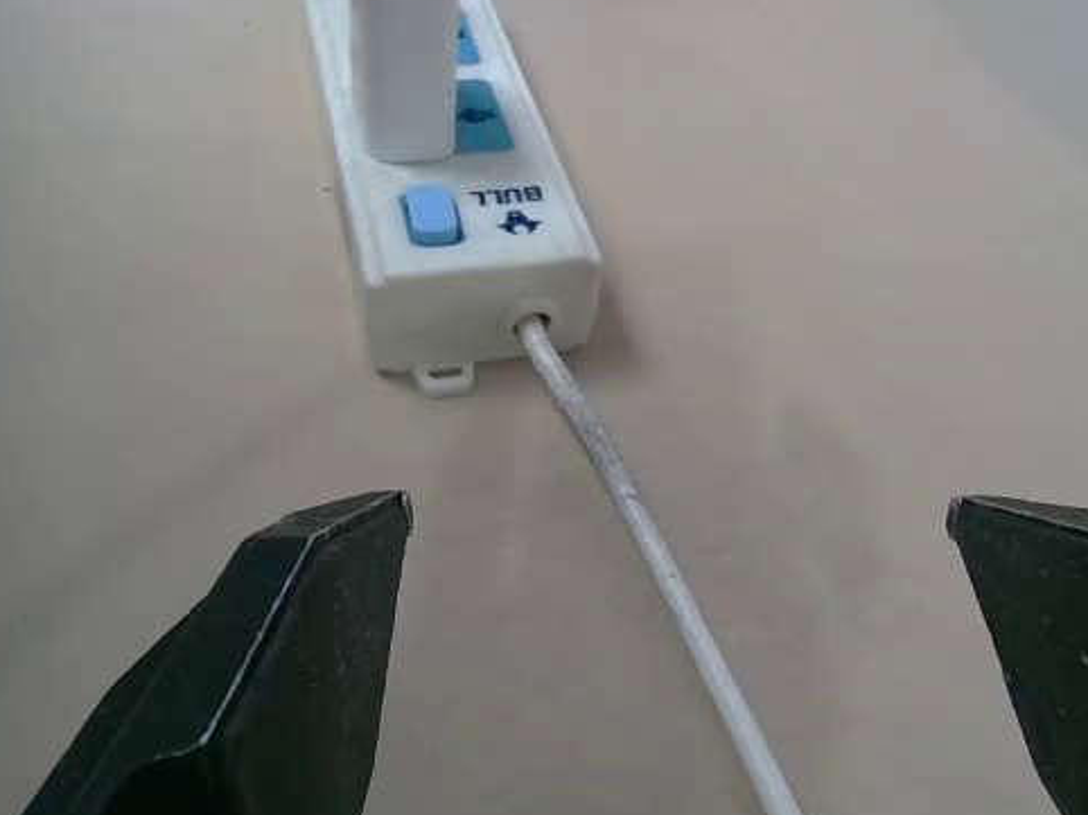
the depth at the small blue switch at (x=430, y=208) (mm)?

Around 213 millimeters.

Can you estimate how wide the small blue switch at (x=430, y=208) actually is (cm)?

Somewhere near 1.3 centimeters.

